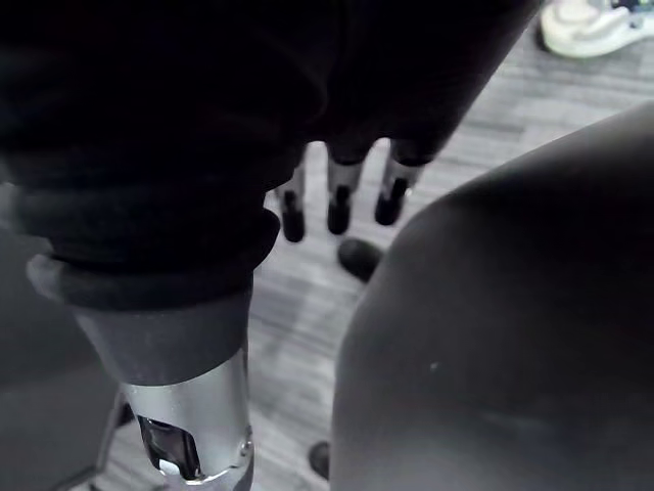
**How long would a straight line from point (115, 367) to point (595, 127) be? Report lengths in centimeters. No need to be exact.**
It's about 18 cm.

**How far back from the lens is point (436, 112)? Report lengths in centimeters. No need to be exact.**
About 8 cm from the camera.

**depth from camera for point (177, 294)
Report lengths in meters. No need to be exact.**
About 0.06 m.

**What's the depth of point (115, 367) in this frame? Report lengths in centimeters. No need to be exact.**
Looks like 7 cm.

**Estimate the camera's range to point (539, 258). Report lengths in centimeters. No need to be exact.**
Roughly 10 cm from the viewpoint.

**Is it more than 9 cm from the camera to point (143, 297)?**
No.

